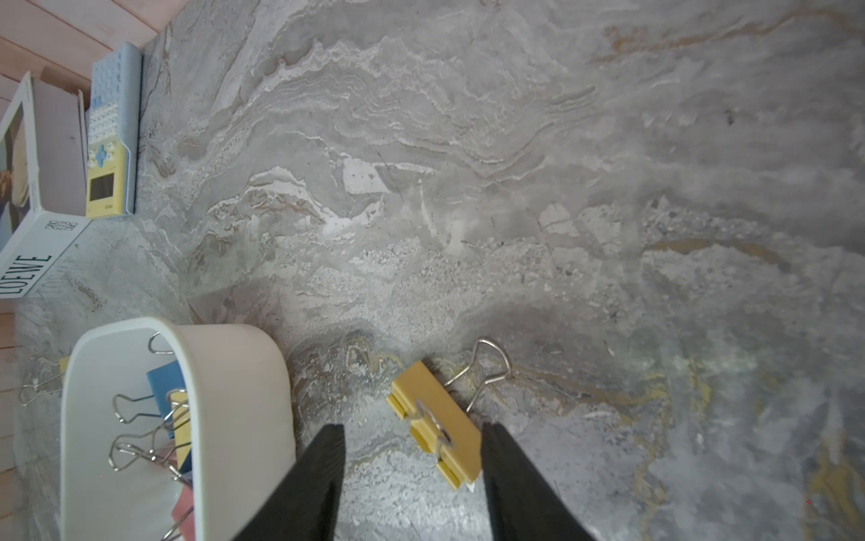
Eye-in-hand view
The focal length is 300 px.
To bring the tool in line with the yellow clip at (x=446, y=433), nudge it right.
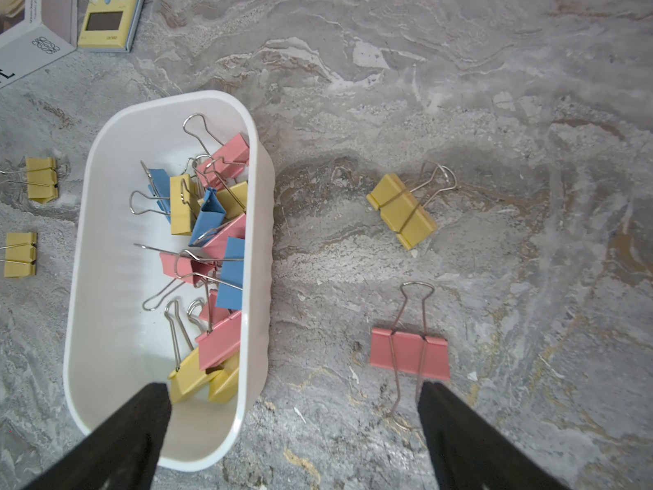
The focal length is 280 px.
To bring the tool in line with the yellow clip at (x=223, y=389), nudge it left.
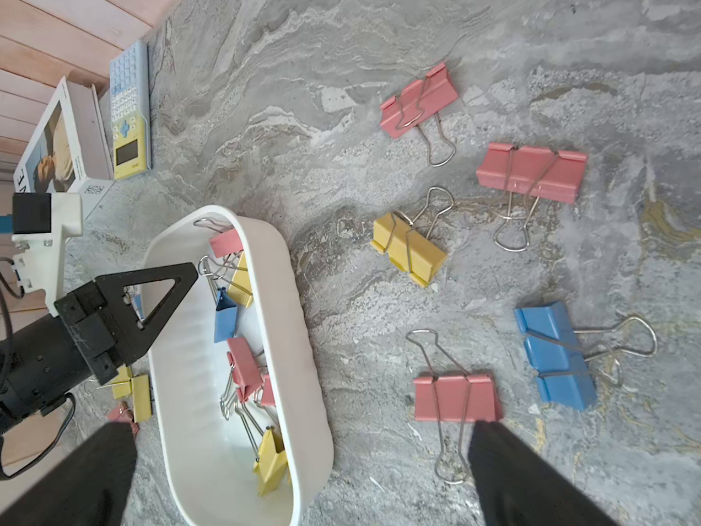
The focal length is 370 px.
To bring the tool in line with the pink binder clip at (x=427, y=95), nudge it right.
